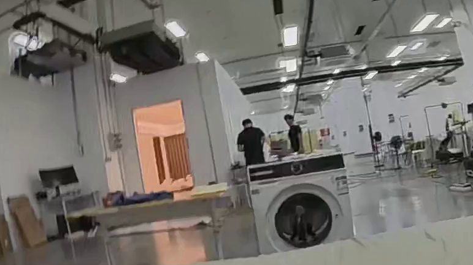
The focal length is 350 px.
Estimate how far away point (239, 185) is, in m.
6.774
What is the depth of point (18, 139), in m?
5.443
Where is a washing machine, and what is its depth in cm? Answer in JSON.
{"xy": [300, 194], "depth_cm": 208.4}
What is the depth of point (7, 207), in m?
4.981
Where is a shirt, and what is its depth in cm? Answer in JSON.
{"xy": [251, 135], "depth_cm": 622.8}
